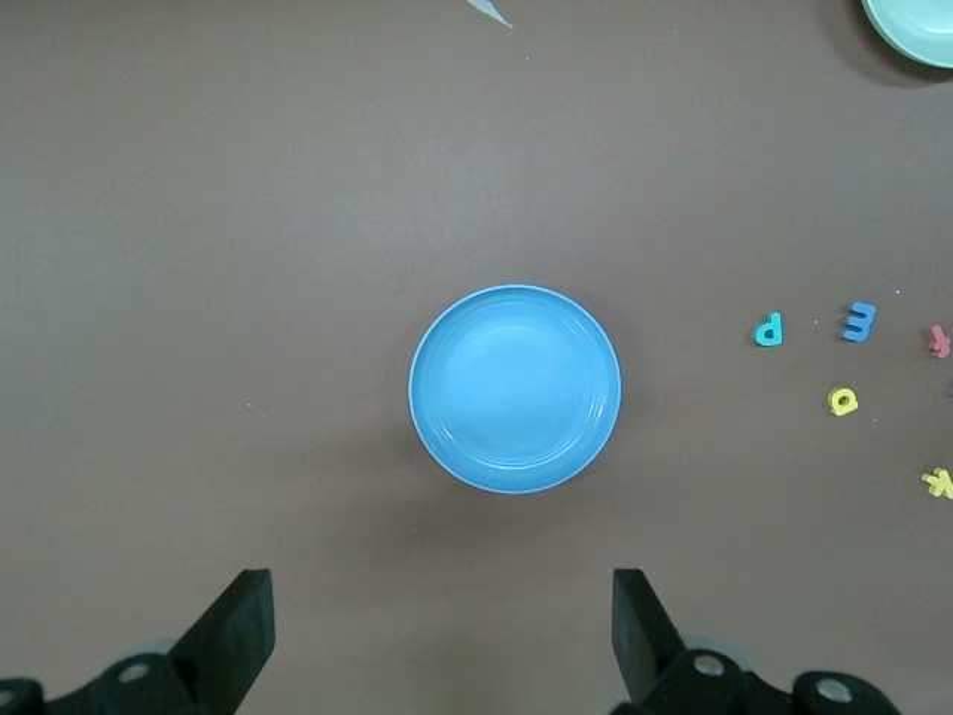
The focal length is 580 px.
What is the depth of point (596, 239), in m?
0.547
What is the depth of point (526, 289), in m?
0.527
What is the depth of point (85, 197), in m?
0.531
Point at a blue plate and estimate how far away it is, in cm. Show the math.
Location: (514, 391)
Edge pixels: (420, 436), (609, 342)
Size in pixels = √((609 - 420)² + (436 - 342)²) = 211 px
True size ≈ 19.7 cm
Distance = focal length · true size / size in pixels = 580 · 19.7 / 211 = 54.2 cm
